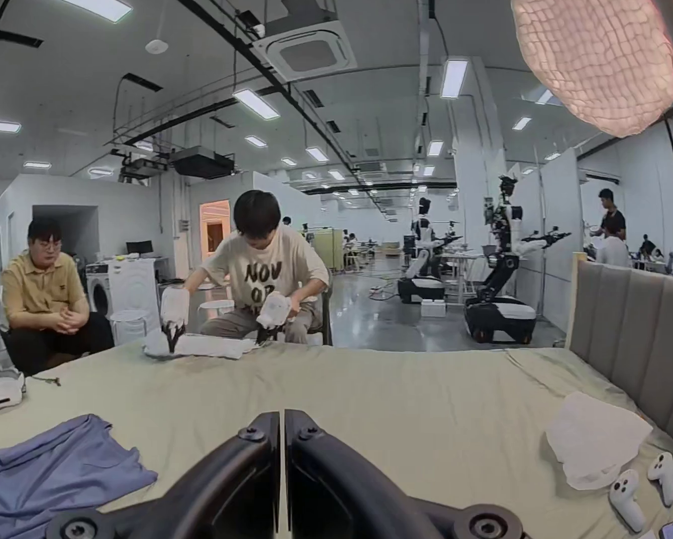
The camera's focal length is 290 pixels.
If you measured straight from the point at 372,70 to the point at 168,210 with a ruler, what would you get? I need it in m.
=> 6.410 m
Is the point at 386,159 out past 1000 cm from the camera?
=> no
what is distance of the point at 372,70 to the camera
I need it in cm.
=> 563.4 cm
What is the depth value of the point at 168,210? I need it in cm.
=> 687.8 cm
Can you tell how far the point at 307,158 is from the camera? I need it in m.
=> 7.825 m
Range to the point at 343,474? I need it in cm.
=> 6.2 cm
